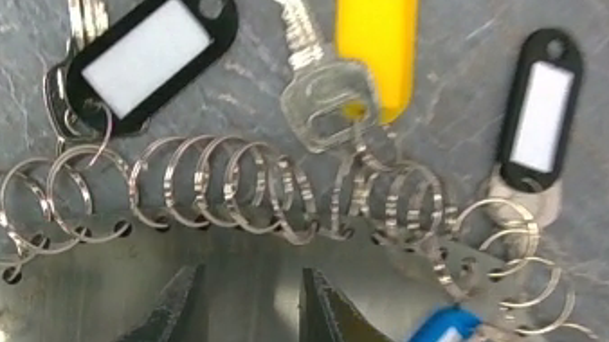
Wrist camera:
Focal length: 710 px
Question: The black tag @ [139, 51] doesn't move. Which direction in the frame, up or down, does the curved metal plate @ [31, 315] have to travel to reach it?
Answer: up

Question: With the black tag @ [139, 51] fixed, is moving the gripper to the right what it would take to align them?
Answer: No.

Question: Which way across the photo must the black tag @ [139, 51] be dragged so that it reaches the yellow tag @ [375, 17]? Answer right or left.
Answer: right

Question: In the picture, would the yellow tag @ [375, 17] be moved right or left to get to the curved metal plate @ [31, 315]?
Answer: left

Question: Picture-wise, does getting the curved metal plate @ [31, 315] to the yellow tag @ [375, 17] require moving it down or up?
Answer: up

